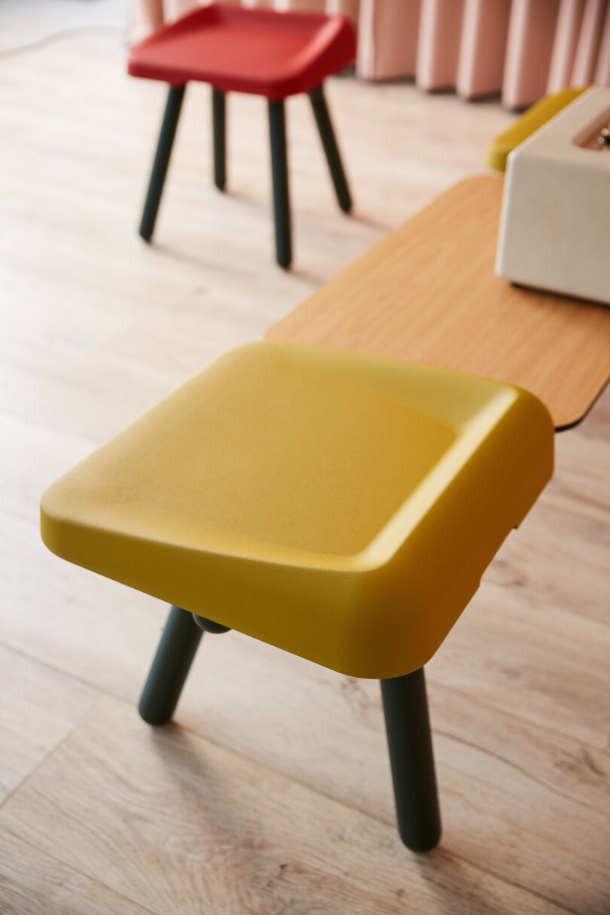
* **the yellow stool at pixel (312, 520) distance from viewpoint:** 1.36 m
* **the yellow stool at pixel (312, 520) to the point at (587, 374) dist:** 0.33 m
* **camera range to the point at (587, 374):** 1.48 m
